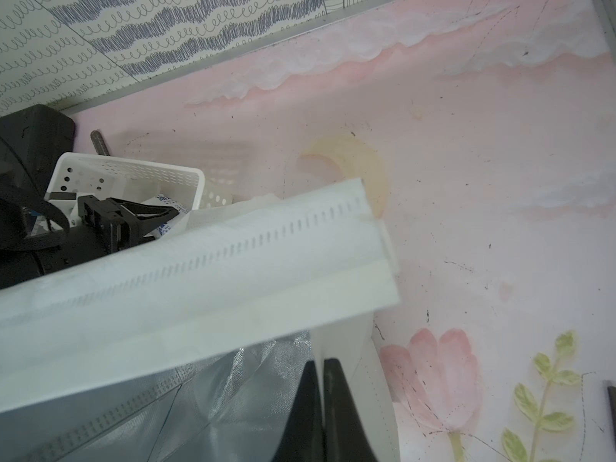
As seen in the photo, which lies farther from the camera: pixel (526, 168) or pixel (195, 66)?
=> pixel (195, 66)
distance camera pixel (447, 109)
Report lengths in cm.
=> 33.3
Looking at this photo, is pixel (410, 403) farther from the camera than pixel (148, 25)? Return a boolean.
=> False
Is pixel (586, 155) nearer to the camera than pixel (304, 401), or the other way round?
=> pixel (304, 401)
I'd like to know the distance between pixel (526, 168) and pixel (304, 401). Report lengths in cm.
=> 35.8
